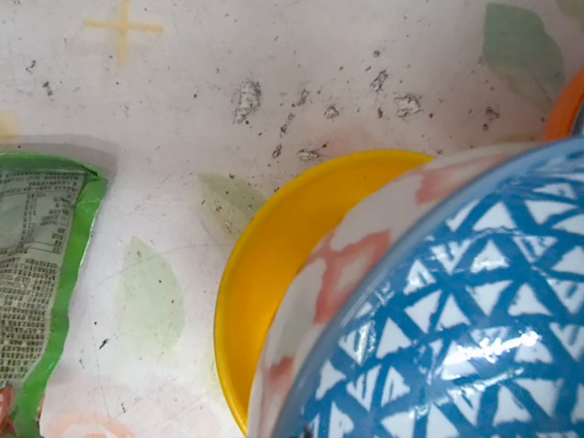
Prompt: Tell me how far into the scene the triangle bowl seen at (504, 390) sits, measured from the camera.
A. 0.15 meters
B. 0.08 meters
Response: A. 0.15 meters

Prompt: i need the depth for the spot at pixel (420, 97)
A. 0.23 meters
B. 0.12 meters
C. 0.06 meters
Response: A. 0.23 meters

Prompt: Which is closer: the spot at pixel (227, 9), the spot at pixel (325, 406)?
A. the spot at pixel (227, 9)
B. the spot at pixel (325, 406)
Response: B. the spot at pixel (325, 406)

